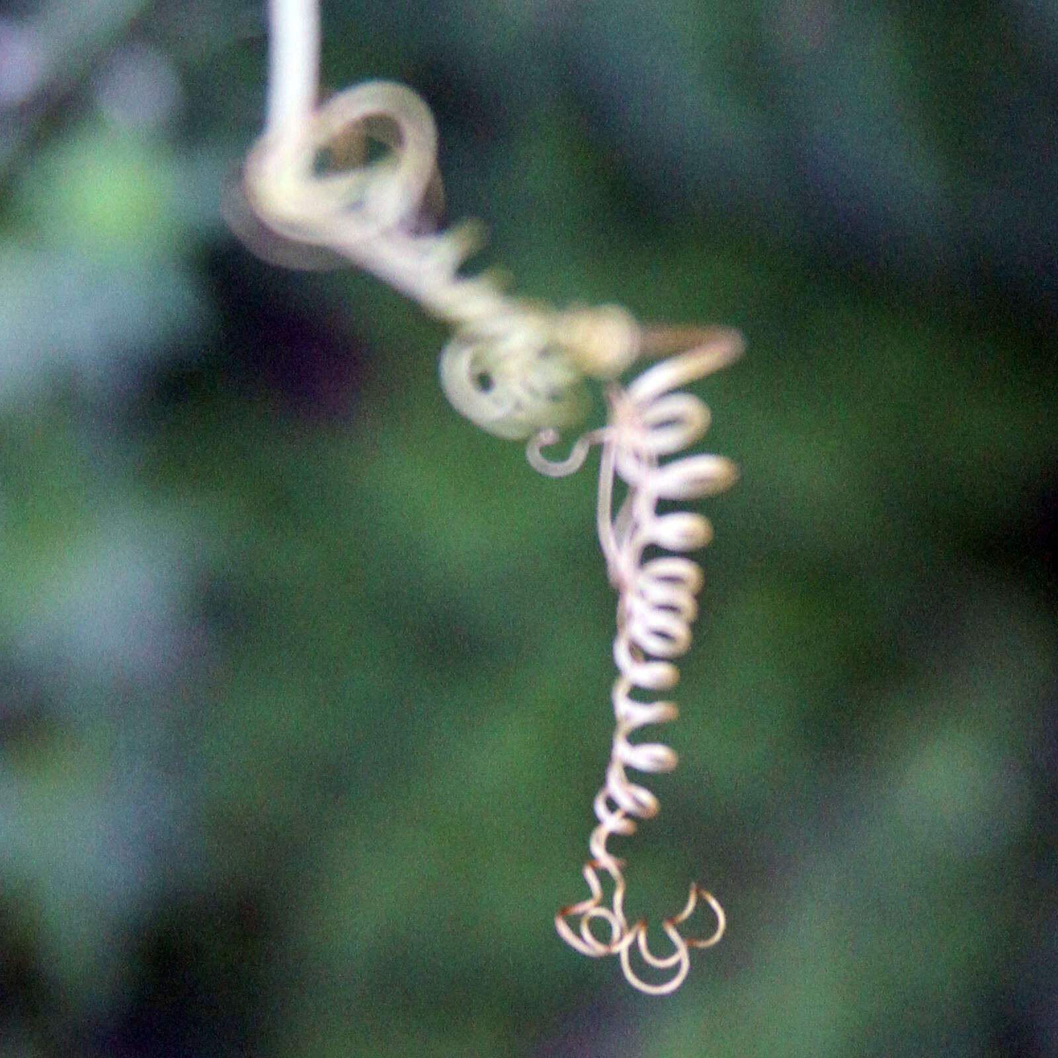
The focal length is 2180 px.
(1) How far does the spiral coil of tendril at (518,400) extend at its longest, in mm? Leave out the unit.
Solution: 80
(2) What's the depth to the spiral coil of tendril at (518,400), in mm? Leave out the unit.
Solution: 176
